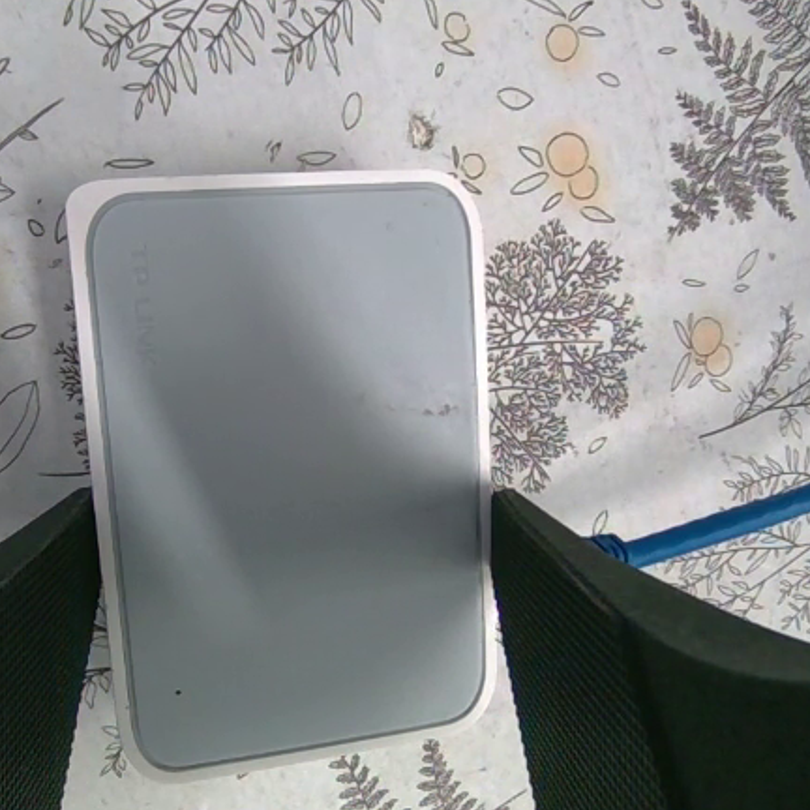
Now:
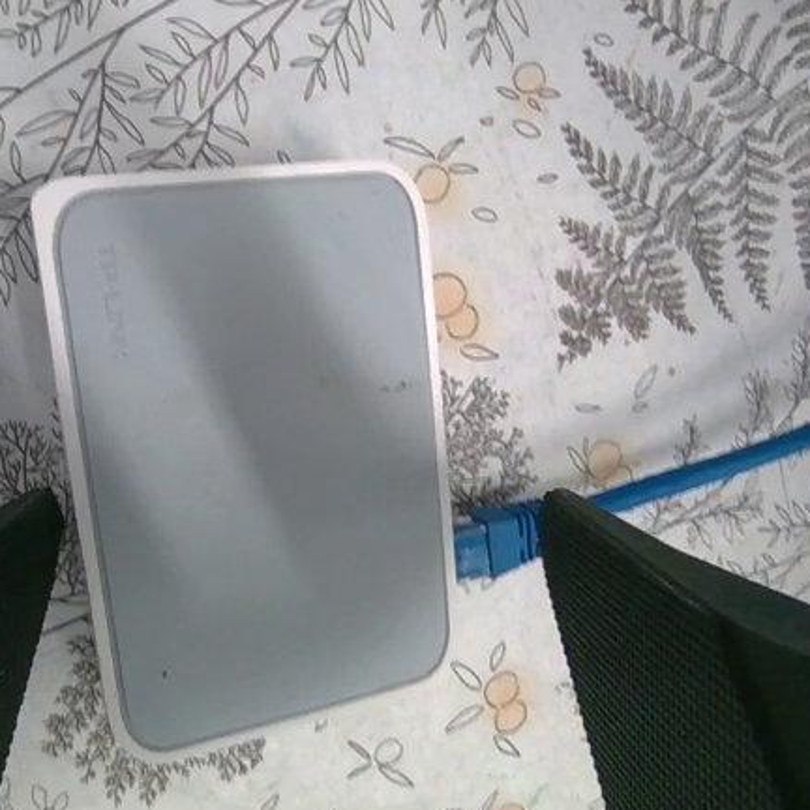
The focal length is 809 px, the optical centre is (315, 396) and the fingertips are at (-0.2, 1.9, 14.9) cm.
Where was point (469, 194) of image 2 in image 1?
[595, 56]
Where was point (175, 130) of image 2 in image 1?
out of view
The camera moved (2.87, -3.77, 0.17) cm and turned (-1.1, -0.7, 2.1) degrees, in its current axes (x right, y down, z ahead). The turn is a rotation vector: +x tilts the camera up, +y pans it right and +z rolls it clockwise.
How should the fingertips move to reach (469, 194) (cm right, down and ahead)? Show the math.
In image 1: (595, 56)
Lens distortion: small
Without the rotation = (595, 56) rotated by (1.1, 0.7, -2.1) degrees = (595, 26)
Parallax in y = 26 - 194 = -168 px
Pixels from centre = 26 - 396 = -370 px
Depth = (focal length · move down - pixels from centre · move ahead) / parallax = (809 · (-3.77) - (-370) · 0.17) / (-168) = (-3049.93 - (-62.9)) / (-168) = -2987.03 / (-168) = 17.8 cm
Right of the camera = (x - centre x) · depth / focal length = (469 - 315) · 17.8 / 809 = 3.4 cm
Down from the camera = (y - centre y) · depth / focal length = (194 - 396) · 17.8 / 809 = -4.4 cm
Offset = (right, down, depth) - fingertips = (3.4, -4.4, 17.8) - (-0.2, 1.9, 14.9) = (3.6, -6.3, 2.9) cm
Between the fingers? no
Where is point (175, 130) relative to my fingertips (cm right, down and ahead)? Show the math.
In image 1: out of view, so can't triangulate
Estimated depth ≈ 15.4 cm
Right of the camera = (x - centre x) · depth / focal length = (175 - 315) · 15.4 / 809 = -2.7 cm
Down from the camera = (y - centre y) · depth / focal length = (130 - 396) · 15.4 / 809 = -5.1 cm
Offset = (right, down, depth) - fingertips = (-2.7, -5.1, 15.4) - (-0.2, 1.9, 14.9) = (-2.5, -7.0, 0.5) cm
Between the fingers? no
